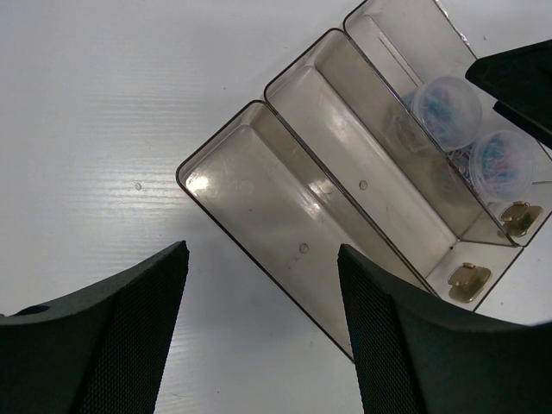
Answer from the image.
Q1. For my depth test, please say which of pixel (382, 36) and pixel (488, 84) is the farther object.
A1. Pixel (382, 36)

Q2. For my depth test, please say which of pixel (355, 210) and pixel (261, 53) is the farther object.
A2. Pixel (261, 53)

Q3. What is the Euclidean distance between pixel (488, 84) and pixel (355, 210)?
A3. 108 millimetres

Q4. I need the actual distance from pixel (53, 126) to pixel (65, 106), not the on-screen one.
A4. 17 millimetres

Q5. Could you check if pixel (53, 126) is closer to the camera than 100 millimetres?
A5. No

Q6. From pixel (211, 347), how far is pixel (261, 53)?
A6. 245 millimetres

